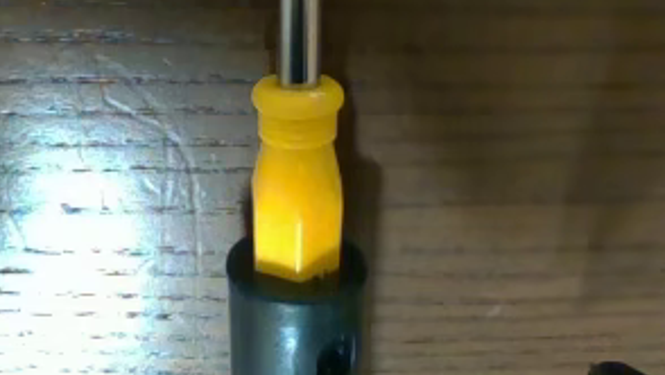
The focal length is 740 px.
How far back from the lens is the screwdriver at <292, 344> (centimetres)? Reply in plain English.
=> The screwdriver at <292, 344> lies at roughly 9.1 centimetres from the camera.
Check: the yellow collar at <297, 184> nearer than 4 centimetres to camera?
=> no
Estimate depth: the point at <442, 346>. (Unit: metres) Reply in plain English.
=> From the viewpoint of this photo, the point at <442, 346> is 0.118 metres away.
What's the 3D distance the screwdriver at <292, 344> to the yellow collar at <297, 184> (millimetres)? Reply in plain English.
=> The screwdriver at <292, 344> and the yellow collar at <297, 184> are 20 millimetres apart.
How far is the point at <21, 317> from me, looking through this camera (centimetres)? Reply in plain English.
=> The point at <21, 317> is at a depth of 10.4 centimetres.
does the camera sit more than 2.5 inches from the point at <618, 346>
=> yes
